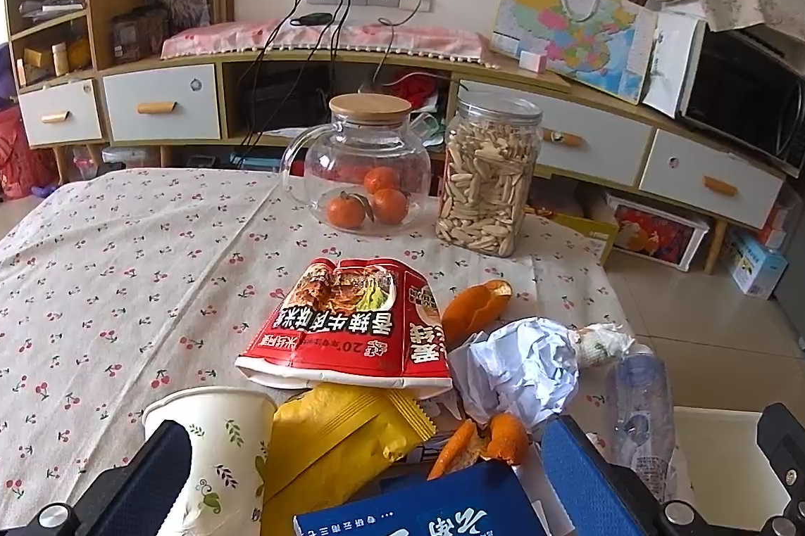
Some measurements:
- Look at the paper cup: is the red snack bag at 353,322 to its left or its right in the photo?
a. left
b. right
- b
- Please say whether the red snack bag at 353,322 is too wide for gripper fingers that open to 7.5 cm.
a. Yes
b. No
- a
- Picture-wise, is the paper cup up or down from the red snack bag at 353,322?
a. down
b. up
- a
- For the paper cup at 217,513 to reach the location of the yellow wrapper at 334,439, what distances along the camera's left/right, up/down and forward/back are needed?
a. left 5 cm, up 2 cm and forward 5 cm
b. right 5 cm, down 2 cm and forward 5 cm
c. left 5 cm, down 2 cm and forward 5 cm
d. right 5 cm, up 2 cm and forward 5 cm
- d
